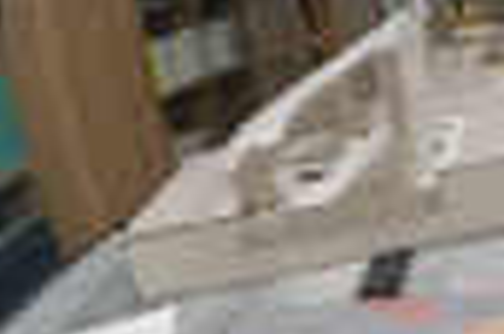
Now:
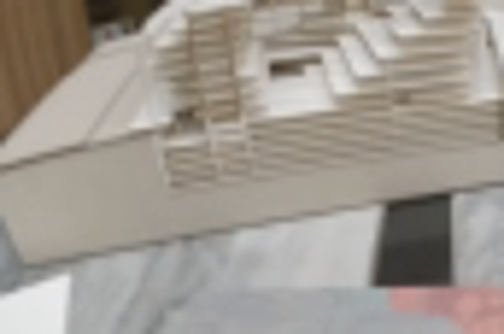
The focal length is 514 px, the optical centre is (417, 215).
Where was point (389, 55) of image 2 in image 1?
[361, 166]
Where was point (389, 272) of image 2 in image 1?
[365, 293]
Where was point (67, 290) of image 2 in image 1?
[174, 313]
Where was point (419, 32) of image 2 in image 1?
[377, 150]
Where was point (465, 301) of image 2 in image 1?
[402, 305]
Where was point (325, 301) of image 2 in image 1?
[324, 309]
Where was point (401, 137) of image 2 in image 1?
[376, 215]
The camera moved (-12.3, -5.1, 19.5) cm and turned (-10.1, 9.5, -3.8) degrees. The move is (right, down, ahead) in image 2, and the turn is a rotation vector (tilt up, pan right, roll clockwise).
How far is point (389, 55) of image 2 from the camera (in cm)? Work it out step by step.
In image 1: (361, 166)
Lens distortion: too large to triangulate
Depth: about 31.2 cm
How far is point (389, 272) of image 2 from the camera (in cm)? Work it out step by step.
In image 1: (365, 293)
Lens distortion: small
Corrected for the turn = (365, 293) rotated by (10.1, -9.5, 3.8) degrees = (275, 196)
Parallax in x = 275 - 389 = -114 px
Pixels from centre = 275 - 417 = -142 px
Depth = (focal length * move right - pixels from centre * move ahead) / parallax = (514 * (-12.3) - (-142) * 19.5) / (-114) = (-6322.2 - (-2769)) / (-114) = -3553.2 / (-114) = 31.2 cm
